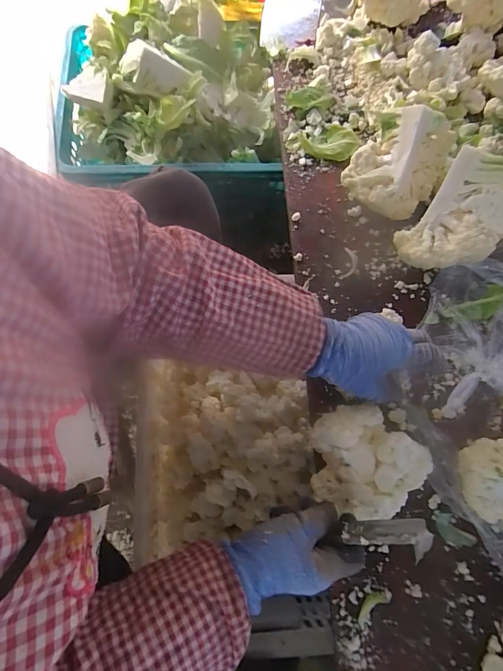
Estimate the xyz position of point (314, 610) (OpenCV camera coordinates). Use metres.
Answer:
(0.089, 0.393, 0.554)

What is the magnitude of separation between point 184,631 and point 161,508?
31.4 centimetres

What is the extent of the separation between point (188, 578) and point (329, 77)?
2.183 ft

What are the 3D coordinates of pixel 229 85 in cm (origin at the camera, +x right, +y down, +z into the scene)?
(-3.9, -44.4, 64.8)

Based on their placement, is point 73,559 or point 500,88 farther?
point 500,88

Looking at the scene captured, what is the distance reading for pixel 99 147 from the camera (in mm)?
665

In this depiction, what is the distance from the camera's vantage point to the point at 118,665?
27.7cm

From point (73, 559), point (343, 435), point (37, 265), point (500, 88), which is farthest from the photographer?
point (500, 88)

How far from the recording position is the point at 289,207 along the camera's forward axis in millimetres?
517

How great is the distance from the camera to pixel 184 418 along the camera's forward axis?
57.5 centimetres

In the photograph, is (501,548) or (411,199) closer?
(501,548)

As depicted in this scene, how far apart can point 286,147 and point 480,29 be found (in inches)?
13.46

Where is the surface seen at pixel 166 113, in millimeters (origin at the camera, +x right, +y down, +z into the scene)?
(-136, -356, 585)

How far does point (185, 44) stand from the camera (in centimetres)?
62.2

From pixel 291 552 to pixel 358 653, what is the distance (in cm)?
17.2

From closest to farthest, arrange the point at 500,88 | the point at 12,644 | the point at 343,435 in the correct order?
the point at 12,644 < the point at 343,435 < the point at 500,88

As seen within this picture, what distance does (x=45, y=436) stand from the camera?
0.605 feet

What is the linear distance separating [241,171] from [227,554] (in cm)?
54.8

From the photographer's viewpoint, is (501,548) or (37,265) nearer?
(37,265)

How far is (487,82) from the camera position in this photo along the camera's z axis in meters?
0.54

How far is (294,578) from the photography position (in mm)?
330

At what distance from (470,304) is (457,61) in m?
0.36

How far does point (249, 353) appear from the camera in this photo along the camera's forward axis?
0.35 metres
